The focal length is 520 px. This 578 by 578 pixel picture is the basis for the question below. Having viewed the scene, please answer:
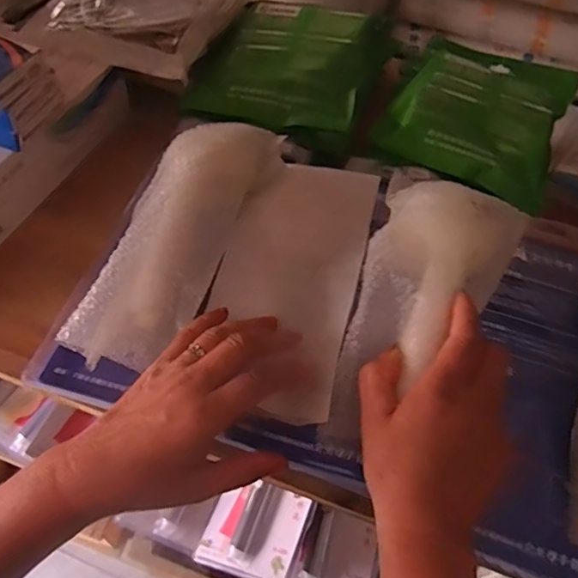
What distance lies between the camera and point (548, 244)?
487 millimetres

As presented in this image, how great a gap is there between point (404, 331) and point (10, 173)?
0.38 meters

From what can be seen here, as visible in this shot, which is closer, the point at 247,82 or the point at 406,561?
the point at 406,561

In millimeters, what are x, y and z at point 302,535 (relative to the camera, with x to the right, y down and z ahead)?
(19, 346, 718)

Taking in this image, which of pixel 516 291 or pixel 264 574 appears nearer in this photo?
pixel 516 291

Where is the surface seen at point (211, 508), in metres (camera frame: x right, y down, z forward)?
(-0.122, 0.346, 0.803)

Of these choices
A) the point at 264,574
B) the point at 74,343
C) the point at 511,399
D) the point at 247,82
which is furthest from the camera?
the point at 264,574

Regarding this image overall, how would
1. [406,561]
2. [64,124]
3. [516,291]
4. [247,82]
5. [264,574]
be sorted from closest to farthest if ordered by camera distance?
[406,561]
[516,291]
[64,124]
[247,82]
[264,574]

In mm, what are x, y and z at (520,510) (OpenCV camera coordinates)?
(155, 149, 348)

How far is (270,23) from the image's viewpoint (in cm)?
63.0

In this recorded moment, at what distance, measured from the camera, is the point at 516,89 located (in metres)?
0.60

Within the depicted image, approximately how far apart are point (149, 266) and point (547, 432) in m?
0.31

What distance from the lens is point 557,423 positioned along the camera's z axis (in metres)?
0.38

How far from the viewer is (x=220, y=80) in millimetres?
570

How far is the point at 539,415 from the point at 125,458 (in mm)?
292

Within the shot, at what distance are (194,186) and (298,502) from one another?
522 mm

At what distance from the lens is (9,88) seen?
42.6cm

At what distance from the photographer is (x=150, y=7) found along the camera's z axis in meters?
0.60

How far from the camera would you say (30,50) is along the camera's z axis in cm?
44.1

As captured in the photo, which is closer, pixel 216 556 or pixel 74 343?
pixel 74 343

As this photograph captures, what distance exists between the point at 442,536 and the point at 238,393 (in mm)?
139

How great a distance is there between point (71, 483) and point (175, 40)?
0.47m

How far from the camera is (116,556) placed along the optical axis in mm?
1186
